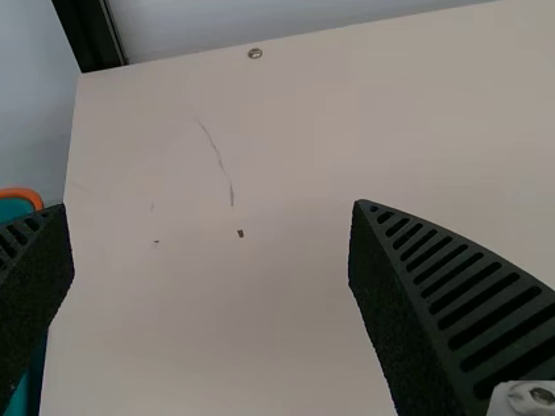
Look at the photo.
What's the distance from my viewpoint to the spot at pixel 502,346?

8.5 cm

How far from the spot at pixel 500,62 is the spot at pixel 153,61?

31.3 cm

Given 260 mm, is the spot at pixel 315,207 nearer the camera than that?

No

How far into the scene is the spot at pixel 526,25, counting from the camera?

48.6 cm

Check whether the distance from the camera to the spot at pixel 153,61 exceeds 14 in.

Yes

